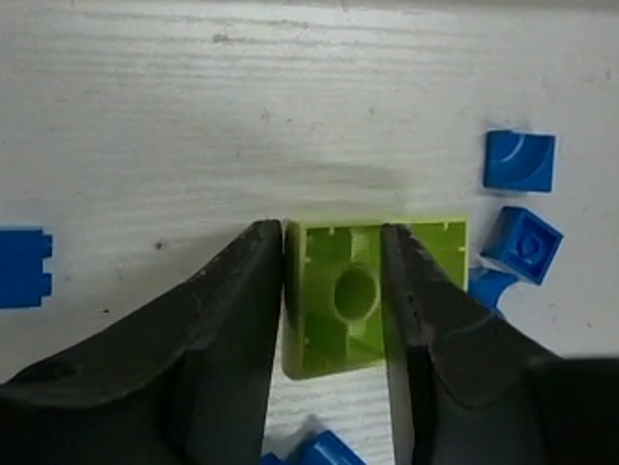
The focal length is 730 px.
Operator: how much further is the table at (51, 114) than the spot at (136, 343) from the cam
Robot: 67 mm
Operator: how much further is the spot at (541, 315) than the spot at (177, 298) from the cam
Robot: 101 mm
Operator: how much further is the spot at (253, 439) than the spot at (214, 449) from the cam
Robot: 32 mm
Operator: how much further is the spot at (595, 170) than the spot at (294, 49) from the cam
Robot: 36 mm
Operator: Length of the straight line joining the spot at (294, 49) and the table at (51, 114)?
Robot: 56 mm
